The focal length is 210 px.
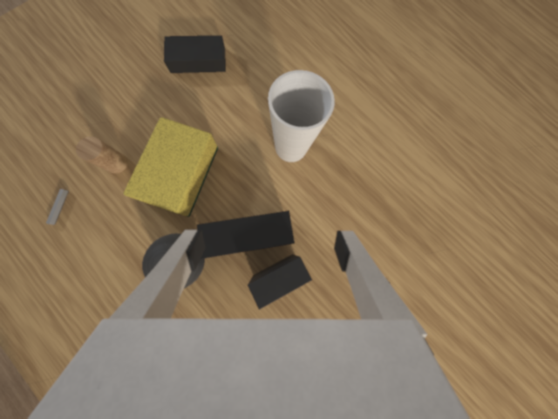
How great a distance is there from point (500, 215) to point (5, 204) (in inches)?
27.72

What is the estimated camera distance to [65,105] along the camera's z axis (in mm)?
314

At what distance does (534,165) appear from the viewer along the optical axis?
333mm

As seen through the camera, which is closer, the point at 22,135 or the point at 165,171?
the point at 165,171

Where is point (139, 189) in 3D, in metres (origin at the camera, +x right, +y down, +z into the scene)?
(-0.171, -0.024, 0.257)

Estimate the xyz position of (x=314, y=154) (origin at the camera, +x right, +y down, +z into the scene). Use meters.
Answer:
(0.053, -0.082, 0.319)

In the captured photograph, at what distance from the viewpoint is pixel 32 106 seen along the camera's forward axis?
0.312 metres

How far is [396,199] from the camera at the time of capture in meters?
0.312

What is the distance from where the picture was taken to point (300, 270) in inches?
8.44

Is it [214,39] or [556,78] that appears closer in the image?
[214,39]

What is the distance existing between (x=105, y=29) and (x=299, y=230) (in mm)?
446

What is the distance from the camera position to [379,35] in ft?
1.188

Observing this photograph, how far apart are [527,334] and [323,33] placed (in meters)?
0.543

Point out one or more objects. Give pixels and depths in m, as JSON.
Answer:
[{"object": "cup", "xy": [298, 108], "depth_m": 0.270}, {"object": "cylinder", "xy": [101, 154], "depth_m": 0.259}, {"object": "block", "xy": [247, 234], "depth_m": 0.241}, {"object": "box", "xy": [278, 280], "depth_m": 0.212}, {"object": "sponge", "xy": [173, 167], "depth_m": 0.264}]

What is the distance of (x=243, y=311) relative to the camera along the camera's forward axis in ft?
0.906

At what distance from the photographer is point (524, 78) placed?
1.182 ft

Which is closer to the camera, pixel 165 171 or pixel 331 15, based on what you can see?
pixel 165 171

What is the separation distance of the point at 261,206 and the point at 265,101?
0.167 meters
